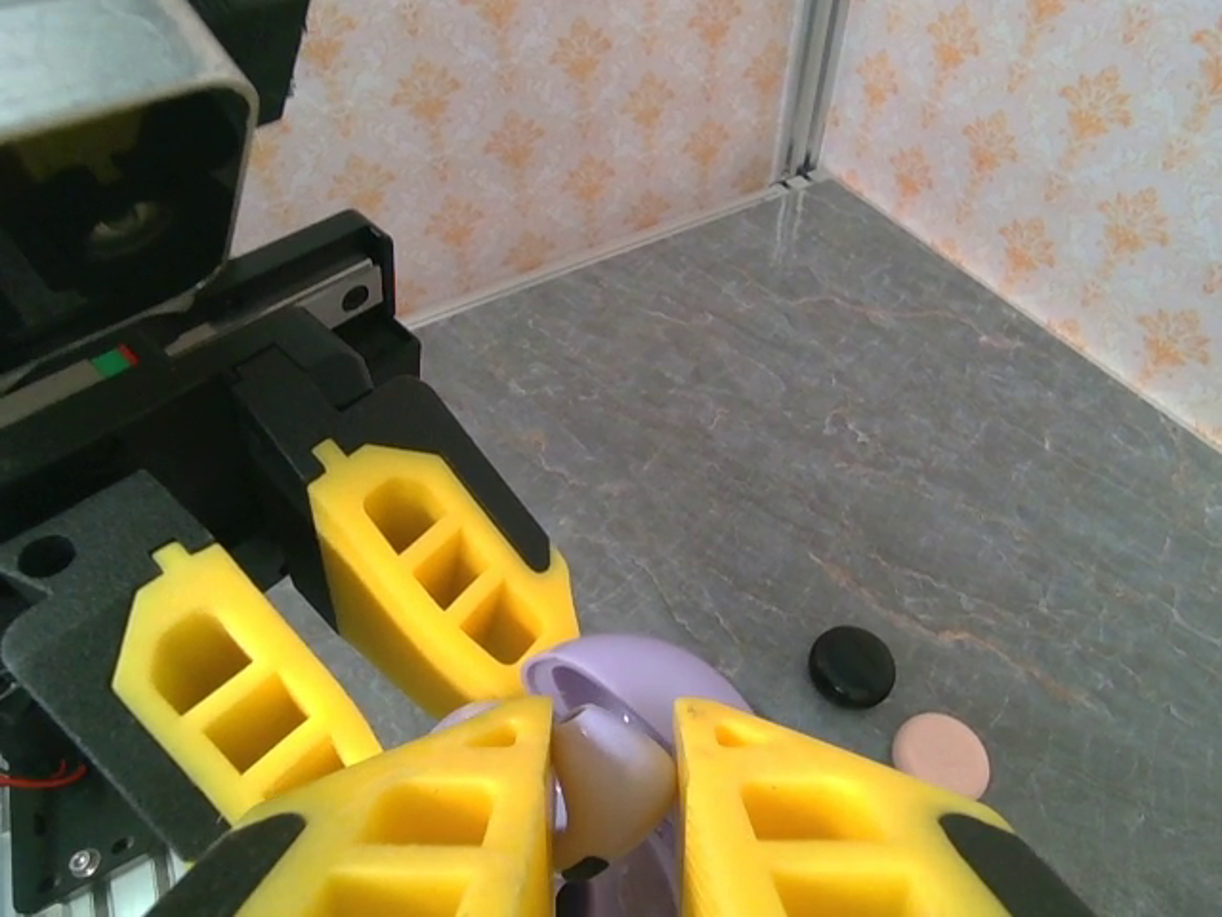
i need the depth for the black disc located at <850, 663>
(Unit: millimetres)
430 mm.
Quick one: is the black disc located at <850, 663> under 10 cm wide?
Yes.
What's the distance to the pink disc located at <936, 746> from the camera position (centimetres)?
40.1 cm.
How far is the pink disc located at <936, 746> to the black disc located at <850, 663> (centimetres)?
6.0 cm.
